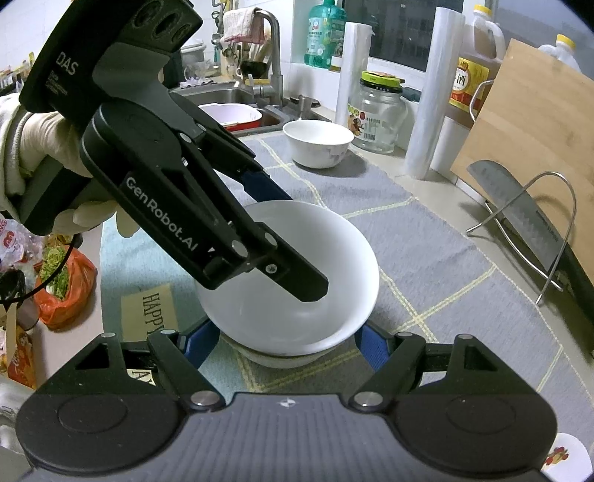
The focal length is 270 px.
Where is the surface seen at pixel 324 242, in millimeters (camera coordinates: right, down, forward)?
(24, -8, 181)

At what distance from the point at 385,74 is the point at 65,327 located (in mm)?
1582

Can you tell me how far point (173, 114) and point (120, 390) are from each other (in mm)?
134

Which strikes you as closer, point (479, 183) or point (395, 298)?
point (395, 298)

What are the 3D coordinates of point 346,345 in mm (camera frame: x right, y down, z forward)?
(48, 74, 214)

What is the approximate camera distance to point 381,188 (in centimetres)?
38.1

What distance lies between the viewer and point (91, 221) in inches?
5.15

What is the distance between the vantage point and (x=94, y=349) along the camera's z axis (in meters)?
0.07

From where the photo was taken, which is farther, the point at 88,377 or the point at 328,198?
the point at 328,198

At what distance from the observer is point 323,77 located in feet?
2.16

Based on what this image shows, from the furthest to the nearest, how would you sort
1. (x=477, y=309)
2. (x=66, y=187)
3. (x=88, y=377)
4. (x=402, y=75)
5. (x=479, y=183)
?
(x=402, y=75) → (x=479, y=183) → (x=477, y=309) → (x=66, y=187) → (x=88, y=377)

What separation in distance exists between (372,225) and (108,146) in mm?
299

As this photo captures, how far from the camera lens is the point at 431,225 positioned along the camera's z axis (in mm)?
332

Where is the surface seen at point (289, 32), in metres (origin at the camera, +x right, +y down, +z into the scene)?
(0.005, -0.720, 0.678)

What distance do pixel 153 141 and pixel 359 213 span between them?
28.6 cm

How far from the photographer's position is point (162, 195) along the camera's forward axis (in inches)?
3.24

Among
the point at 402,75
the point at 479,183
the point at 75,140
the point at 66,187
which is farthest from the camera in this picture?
the point at 402,75

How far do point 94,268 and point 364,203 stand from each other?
1455mm

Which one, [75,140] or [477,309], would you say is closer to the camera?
[75,140]

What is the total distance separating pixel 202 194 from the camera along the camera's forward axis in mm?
97

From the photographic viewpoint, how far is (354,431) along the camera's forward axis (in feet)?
0.15

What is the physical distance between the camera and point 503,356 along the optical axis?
0.20 m

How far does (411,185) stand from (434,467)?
0.44 m
